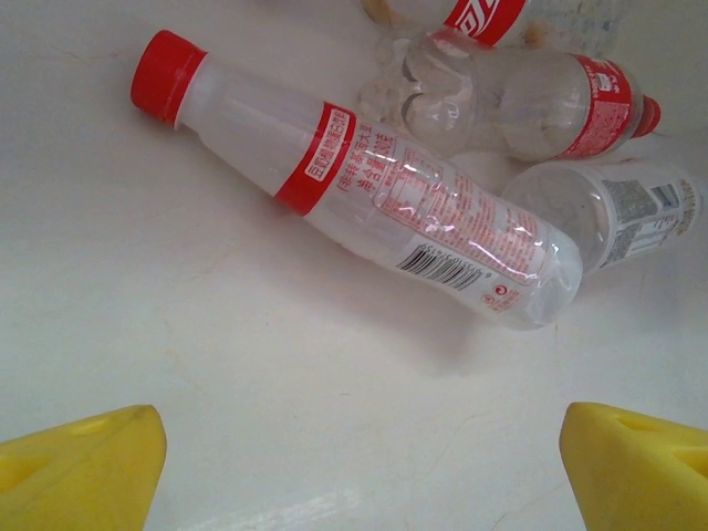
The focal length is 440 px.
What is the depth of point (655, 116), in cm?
30.7
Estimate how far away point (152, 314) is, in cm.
16.2
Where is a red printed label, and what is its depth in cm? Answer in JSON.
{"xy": [485, 21], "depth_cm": 21.6}
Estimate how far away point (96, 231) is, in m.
0.15
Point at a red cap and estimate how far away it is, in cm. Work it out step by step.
Pixel: (170, 60)
Edge pixels: (148, 113), (181, 38)
Span in the image = √((181 - 148)² + (113 - 38)²) = 82 px
Physical span ≈ 2.8 cm
Distance = focal length · physical span / span in the image = 440 · 2.8 / 82 = 15.0 cm
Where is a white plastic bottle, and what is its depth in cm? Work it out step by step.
Pixel: (377, 193)
Edge pixels: (141, 59), (568, 302)
Span in the image = √((568 - 141)² + (302 - 59)²) = 491 px
Physical span ≈ 19.8 cm
Distance = focal length · physical span / span in the image = 440 · 19.8 / 491 = 17.7 cm
